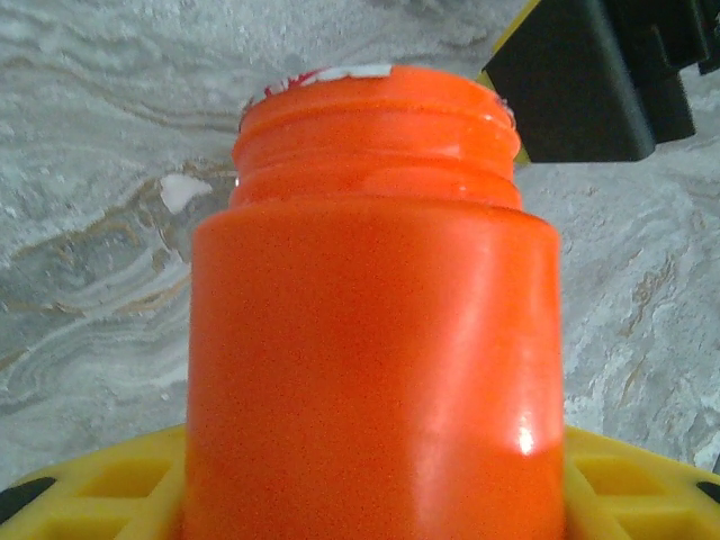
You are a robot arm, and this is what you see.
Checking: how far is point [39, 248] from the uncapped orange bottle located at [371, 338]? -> 7.1 inches
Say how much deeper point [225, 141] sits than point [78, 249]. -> 1.4 inches
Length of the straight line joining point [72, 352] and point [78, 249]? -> 1.7 inches
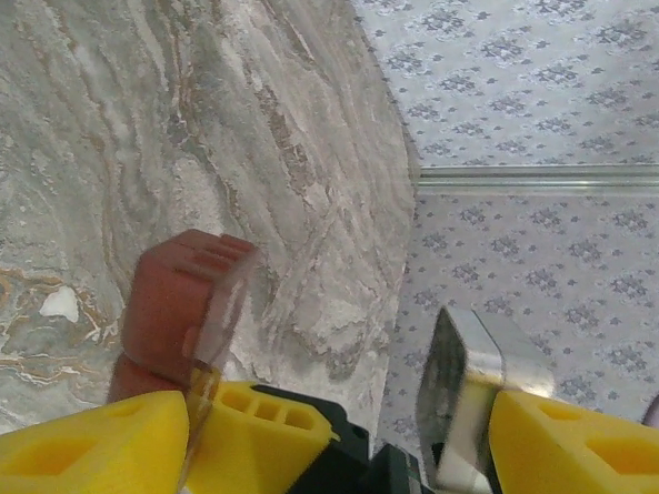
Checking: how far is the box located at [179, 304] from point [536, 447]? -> 3.0 inches
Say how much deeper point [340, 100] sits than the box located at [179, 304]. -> 16.5 inches
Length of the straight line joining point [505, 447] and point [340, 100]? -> 18.9 inches
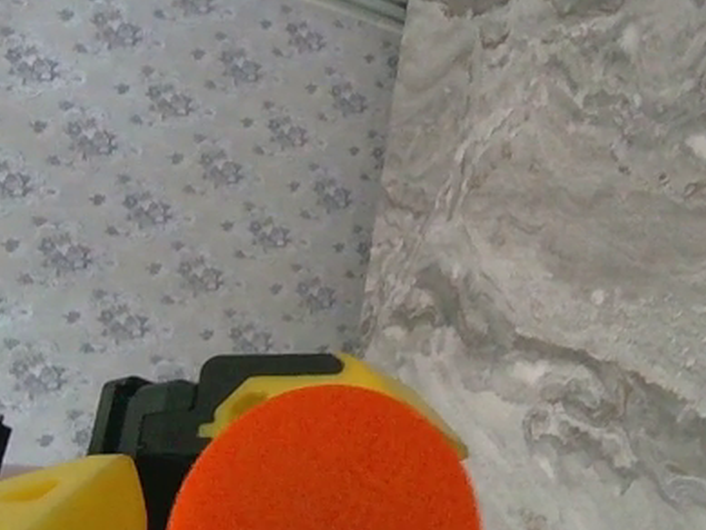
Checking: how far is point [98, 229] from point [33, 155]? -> 3.6 inches
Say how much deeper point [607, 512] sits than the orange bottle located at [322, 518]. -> 11.3 inches
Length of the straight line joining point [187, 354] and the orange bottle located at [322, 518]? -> 26.3 inches
